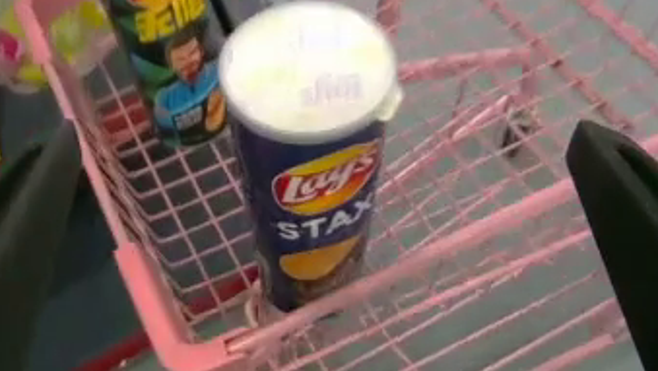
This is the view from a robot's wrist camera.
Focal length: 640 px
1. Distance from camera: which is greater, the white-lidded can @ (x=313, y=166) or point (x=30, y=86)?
point (x=30, y=86)
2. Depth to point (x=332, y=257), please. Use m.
0.333 meters
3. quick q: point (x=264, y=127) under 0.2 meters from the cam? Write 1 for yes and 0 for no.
0
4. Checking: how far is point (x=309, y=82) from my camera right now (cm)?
24.4 centimeters
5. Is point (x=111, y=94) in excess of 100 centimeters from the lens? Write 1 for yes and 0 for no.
0
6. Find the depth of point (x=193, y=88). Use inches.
17.1 inches
